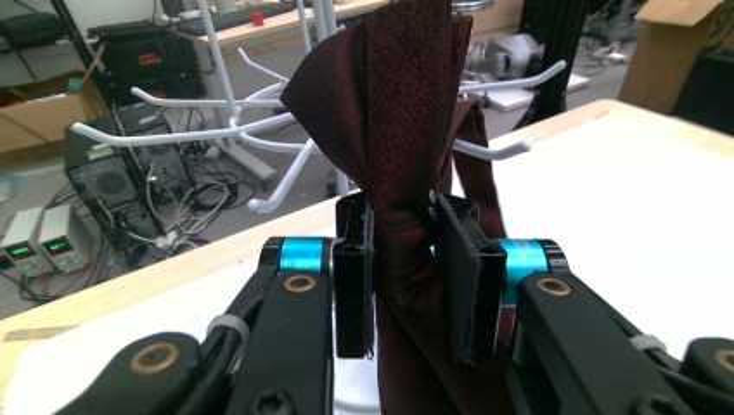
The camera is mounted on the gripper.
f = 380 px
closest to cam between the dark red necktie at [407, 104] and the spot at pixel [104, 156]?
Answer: dark red necktie at [407, 104]
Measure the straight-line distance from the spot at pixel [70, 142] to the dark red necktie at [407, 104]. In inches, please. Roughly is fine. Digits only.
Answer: 64
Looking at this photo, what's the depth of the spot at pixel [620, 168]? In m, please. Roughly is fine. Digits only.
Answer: 0.48
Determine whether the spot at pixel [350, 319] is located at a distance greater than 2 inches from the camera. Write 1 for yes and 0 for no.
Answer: 1
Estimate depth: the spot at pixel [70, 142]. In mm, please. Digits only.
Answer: 1295
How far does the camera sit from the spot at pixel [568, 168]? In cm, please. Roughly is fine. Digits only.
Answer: 49
